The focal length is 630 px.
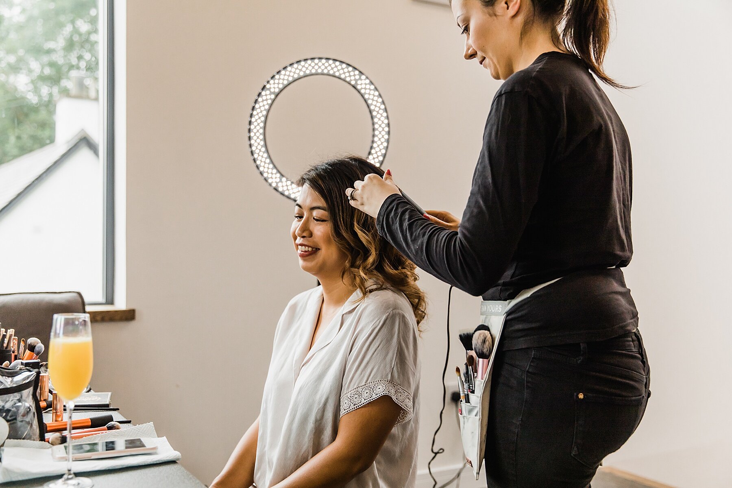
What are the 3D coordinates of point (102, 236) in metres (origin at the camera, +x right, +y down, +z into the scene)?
(-1.00, -0.03, 2.39)

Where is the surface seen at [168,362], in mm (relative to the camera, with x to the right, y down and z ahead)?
(-728, 436, 2324)

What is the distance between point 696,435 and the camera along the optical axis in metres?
3.43

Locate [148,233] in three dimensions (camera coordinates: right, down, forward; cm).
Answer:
(-78, -4, 228)

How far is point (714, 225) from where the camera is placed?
351 centimetres

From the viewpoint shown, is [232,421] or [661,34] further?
[661,34]

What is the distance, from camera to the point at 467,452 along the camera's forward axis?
1092 millimetres

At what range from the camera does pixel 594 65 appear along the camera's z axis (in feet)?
3.54

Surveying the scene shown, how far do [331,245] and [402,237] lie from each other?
0.44 m

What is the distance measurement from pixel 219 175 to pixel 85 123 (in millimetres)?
552

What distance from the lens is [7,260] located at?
2.27 meters

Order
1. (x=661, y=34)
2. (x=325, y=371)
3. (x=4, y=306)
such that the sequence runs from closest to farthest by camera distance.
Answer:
(x=325, y=371) → (x=4, y=306) → (x=661, y=34)

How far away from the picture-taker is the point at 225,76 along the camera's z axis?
7.85ft

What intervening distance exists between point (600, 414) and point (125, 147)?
6.13ft

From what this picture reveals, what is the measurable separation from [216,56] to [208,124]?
26 cm

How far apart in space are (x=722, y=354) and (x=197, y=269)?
114 inches

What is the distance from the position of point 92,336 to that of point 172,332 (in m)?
0.27

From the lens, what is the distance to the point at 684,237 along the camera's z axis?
133 inches

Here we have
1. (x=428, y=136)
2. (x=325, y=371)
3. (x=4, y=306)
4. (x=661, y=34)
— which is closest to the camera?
(x=325, y=371)

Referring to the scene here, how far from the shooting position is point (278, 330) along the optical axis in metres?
1.56

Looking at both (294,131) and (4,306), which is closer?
(4,306)

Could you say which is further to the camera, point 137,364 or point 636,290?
point 636,290

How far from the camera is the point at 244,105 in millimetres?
2428
